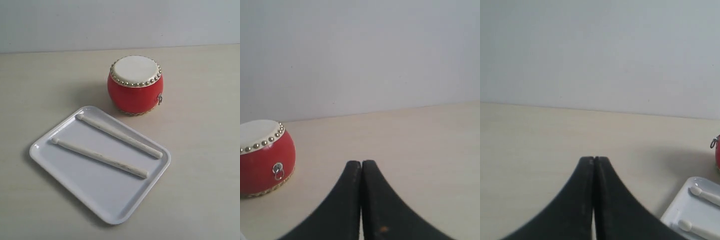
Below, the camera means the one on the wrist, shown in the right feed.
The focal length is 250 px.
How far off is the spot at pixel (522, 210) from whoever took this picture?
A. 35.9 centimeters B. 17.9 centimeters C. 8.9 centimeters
A
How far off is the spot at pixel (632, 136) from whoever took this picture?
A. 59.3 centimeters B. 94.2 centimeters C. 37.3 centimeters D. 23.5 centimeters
A
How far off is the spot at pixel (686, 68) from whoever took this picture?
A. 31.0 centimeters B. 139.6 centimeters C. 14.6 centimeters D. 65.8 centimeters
D
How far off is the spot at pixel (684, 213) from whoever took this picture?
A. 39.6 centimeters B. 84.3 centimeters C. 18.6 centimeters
A
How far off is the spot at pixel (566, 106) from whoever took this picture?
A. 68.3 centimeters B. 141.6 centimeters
A
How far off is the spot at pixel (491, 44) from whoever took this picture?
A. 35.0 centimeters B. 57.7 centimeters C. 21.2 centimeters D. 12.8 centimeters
B
